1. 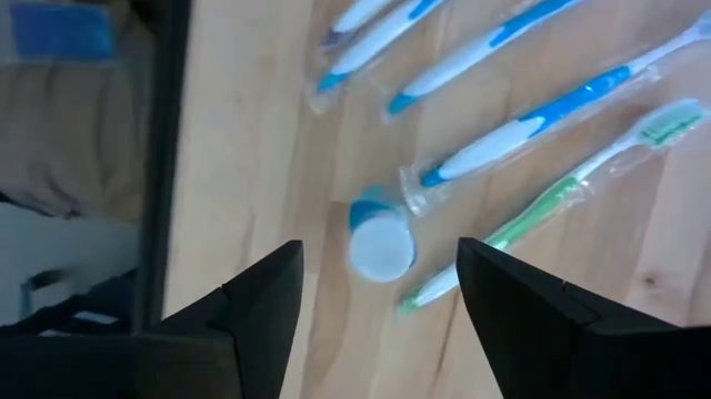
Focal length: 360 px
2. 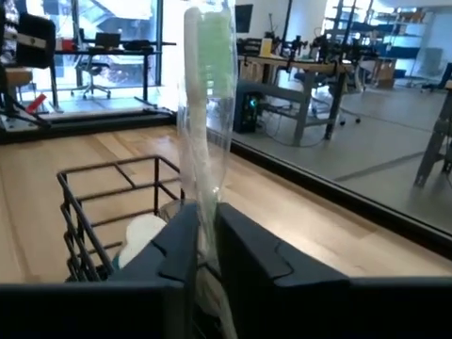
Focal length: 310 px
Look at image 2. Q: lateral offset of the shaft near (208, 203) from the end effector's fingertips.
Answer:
2 millimetres to the left
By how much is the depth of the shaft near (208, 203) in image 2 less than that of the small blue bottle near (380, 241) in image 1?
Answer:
26 millimetres
